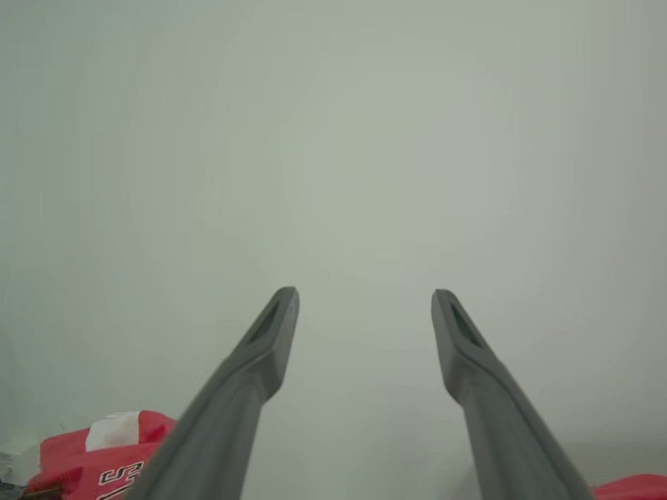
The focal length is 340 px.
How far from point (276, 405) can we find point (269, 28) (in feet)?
2.230

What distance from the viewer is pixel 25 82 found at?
752 millimetres

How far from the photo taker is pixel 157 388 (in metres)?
0.726

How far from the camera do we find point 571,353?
0.508m

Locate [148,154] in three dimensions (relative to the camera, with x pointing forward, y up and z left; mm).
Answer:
(688, 180, 351)

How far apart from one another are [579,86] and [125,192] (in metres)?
0.819

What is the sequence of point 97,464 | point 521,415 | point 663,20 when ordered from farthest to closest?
point 663,20
point 97,464
point 521,415

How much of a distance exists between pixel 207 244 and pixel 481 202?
1.642 feet

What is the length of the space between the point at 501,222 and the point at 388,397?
1.207ft

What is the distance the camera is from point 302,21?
1.925 feet

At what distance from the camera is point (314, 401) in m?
0.636

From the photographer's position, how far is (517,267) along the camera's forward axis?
52.3 centimetres

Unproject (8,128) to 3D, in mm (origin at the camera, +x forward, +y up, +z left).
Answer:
(773, 259, 691)

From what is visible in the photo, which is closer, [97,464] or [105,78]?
[97,464]

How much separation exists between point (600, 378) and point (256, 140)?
0.719 meters

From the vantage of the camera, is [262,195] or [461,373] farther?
[262,195]

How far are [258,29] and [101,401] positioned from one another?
829 millimetres

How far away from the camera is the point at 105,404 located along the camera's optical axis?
76.5cm

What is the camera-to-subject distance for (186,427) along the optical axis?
0.206 feet

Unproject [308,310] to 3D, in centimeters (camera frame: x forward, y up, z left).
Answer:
(62.6, -11.2, 4.7)

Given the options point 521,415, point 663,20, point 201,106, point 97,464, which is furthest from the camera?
point 201,106

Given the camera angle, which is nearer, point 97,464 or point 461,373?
point 461,373

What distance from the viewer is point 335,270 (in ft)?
1.989
